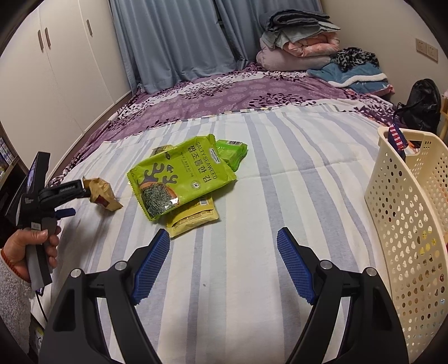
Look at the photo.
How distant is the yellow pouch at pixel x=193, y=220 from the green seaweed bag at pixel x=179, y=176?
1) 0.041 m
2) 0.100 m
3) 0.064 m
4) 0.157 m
3)
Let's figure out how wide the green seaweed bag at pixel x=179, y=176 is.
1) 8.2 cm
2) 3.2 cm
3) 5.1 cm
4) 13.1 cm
1)
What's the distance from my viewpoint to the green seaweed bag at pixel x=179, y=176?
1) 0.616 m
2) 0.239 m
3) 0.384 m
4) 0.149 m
2)
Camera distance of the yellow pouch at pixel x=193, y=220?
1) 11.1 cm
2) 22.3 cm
2)
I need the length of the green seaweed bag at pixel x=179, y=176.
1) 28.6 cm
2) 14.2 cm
2)
